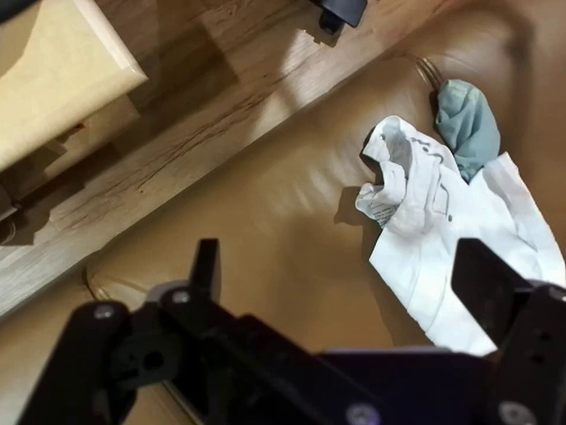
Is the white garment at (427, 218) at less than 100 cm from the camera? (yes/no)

Yes.

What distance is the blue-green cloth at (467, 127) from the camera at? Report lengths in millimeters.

Close to 671 mm.

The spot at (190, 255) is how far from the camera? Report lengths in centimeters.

56.3 cm from the camera.

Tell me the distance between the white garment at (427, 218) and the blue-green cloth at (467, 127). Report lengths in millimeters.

It comes to 179 mm.

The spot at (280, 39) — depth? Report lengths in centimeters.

Estimated at 107.1 cm.

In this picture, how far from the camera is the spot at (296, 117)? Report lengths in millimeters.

Roughly 686 mm from the viewpoint.

